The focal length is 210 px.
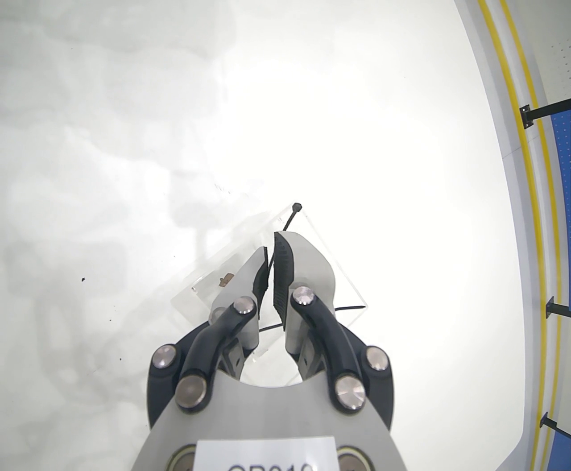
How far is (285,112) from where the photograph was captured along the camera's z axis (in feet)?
0.567

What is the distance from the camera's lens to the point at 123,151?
14.2cm

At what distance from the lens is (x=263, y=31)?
16.3 cm

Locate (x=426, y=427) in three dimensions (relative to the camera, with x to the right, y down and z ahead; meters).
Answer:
(0.177, 0.240, 0.245)

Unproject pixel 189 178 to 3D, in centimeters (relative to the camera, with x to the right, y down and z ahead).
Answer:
(-6.5, -3.6, 15.5)

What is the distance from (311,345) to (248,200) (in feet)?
0.384

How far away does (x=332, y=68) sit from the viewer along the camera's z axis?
0.182m

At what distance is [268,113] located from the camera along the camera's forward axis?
169 mm

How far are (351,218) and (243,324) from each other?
14.9cm

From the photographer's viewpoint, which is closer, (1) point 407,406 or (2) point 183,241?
(2) point 183,241

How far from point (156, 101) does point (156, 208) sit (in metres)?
0.074

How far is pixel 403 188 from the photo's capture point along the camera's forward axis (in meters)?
0.213

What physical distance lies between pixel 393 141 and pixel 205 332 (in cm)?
22.2

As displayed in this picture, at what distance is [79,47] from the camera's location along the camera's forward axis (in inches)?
5.05

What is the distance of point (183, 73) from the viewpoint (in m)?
0.149

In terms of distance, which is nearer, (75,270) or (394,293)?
(75,270)

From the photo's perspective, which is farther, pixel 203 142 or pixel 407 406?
pixel 407 406

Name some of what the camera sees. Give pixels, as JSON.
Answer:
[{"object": "zip tie", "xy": [295, 210]}, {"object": "clear square plate", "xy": [232, 263]}]
